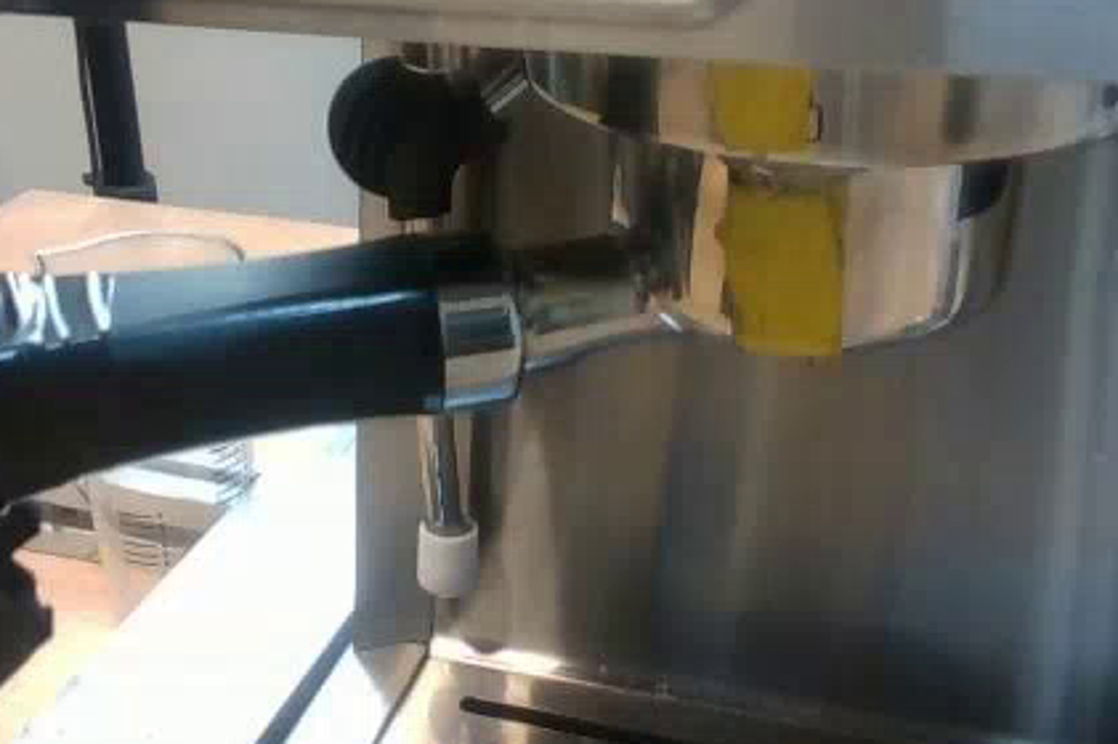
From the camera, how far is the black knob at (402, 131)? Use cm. 30.1 centimetres.
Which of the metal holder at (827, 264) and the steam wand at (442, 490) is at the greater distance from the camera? The steam wand.
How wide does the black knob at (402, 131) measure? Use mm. 27 millimetres.
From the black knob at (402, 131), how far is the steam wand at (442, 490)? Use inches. 3.1 inches.
